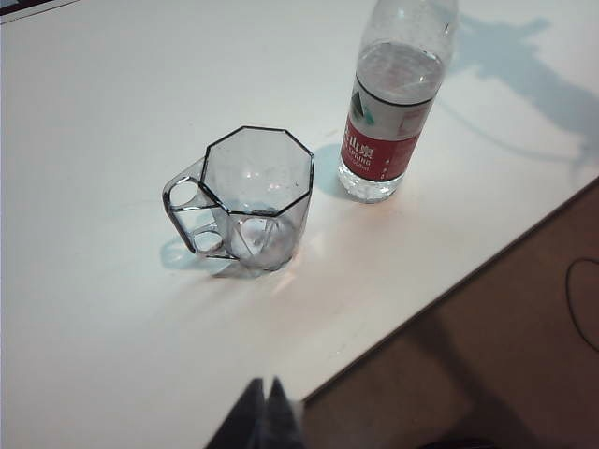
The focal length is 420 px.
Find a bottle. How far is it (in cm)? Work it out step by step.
Location: (406, 47)
Opposite edges: (353, 90), (430, 105)
Apparent span = √((430 - 353)² + (105 - 90)²) = 78 px
Real span ≈ 5.7 cm
Depth = focal length × real span / apparent span = 420 × 5.7 / 78 = 30.7 cm
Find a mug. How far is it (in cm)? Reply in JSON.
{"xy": [253, 180], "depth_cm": 35.1}
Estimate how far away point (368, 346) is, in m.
0.342
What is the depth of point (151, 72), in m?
0.487
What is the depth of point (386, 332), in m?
0.349
